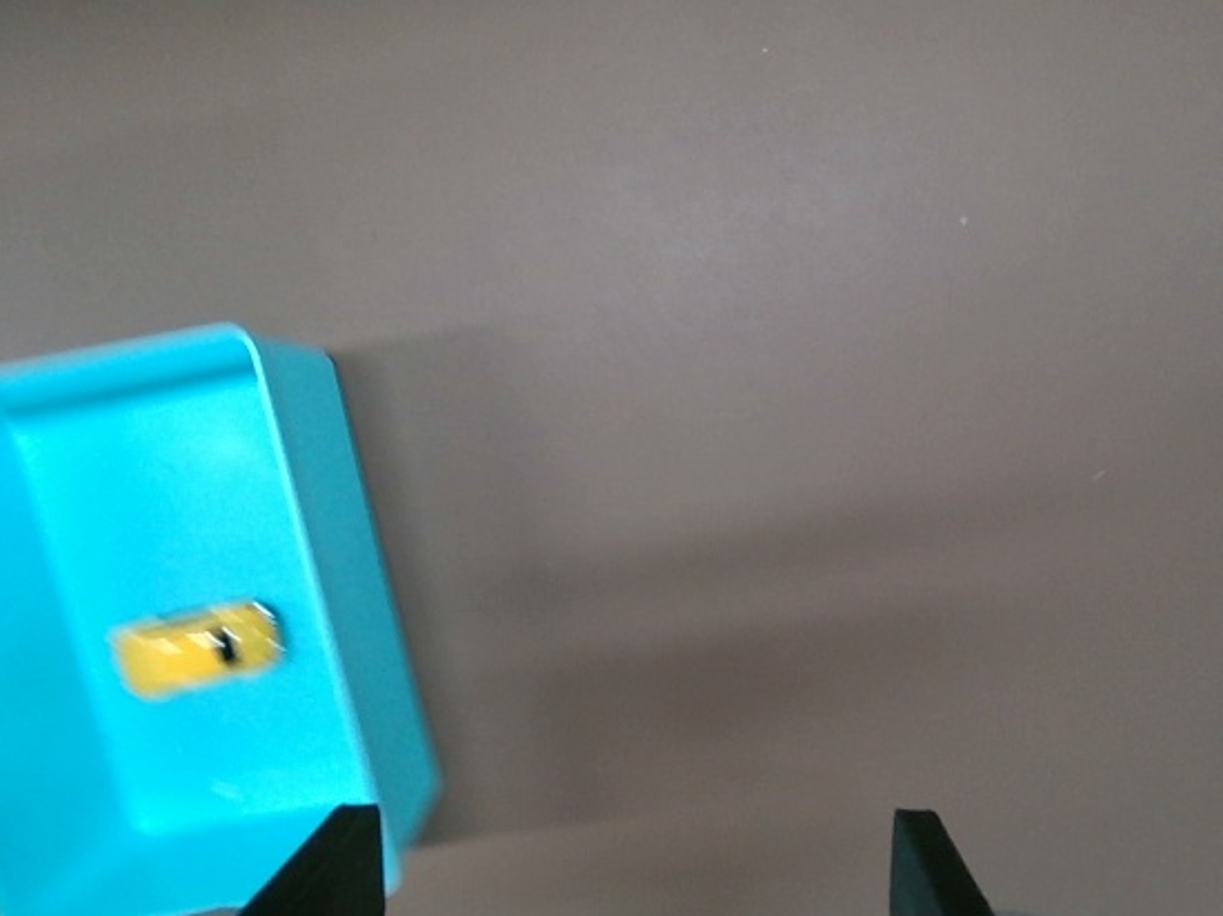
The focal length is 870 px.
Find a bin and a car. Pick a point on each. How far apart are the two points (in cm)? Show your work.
Bin: at (345, 554), depth ~ 50.0 cm
Car: at (194, 654), depth ~ 54.2 cm
Difference in the image plane ~ 13.2 cm
Depth difference = 54.2 - 50.0 = 4.2 cm
Straight-line distance = sqrt(difference in the image plane**2 + depth difference**2) = sqrt(13.2**2 + 4.2**2) = 13.9 cm
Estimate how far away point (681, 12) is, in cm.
49.1
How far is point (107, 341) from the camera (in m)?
0.541
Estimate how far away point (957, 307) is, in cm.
51.2
